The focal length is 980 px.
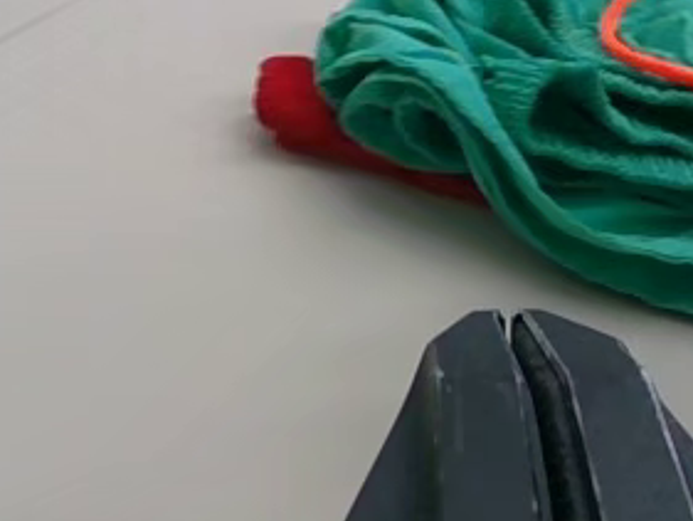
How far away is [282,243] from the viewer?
313 mm

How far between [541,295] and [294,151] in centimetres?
11.6

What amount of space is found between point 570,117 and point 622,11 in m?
0.076

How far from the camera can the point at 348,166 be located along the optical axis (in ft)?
1.200

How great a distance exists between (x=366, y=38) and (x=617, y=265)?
0.115m

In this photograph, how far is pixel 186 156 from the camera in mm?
355

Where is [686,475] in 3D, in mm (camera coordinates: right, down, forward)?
(24, 15, 67)

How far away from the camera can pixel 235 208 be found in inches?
12.90

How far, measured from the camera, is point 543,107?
1.062ft

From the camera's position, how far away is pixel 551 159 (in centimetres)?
31.8

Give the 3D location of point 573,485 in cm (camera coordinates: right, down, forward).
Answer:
(1.6, 1.6, 6.7)

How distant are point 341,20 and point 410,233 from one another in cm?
8.1

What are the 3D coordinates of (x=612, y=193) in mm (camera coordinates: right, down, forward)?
(88, -22, 315)

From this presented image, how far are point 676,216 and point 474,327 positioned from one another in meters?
0.245

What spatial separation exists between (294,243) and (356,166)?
0.061 metres

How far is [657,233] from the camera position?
30.3 cm

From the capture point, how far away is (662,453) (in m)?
0.069

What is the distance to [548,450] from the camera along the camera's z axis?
2.78 inches
